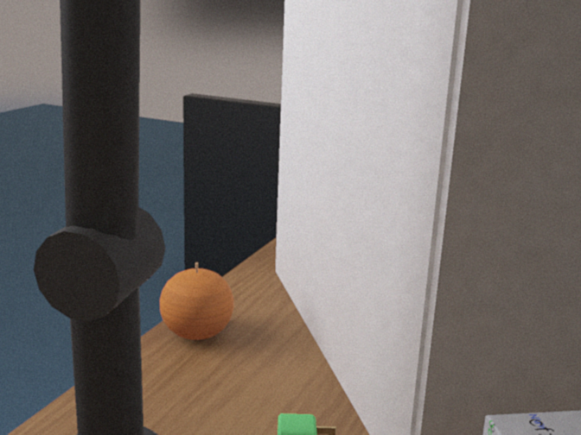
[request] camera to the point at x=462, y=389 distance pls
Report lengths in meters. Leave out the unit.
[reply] 0.50
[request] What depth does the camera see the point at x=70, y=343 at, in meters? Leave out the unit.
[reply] 2.43
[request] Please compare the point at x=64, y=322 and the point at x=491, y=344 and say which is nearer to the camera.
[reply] point at x=491, y=344
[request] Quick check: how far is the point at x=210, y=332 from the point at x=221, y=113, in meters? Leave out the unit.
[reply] 2.08
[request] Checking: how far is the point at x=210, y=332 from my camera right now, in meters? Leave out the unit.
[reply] 0.71
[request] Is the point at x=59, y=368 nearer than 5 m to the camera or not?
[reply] yes
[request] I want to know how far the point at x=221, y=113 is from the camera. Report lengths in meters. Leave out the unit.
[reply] 2.72
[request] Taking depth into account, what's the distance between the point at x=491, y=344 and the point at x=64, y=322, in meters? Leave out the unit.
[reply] 2.29
